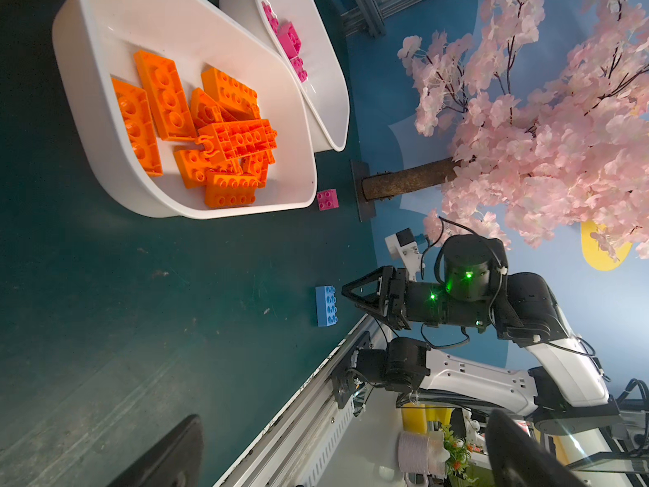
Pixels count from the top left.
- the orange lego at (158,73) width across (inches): 1.3
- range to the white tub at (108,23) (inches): 8.3
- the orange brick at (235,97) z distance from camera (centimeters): 30.0
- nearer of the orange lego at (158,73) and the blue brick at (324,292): orange lego
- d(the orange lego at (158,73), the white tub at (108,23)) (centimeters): 3.8
